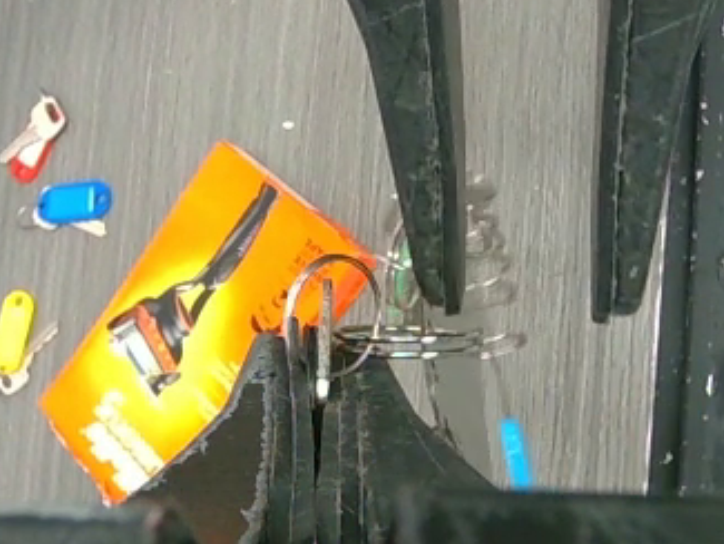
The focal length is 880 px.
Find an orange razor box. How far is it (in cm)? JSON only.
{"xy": [154, 368], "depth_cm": 44.3}
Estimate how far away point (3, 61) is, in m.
0.540
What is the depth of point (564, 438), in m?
0.386
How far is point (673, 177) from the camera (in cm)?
38.6
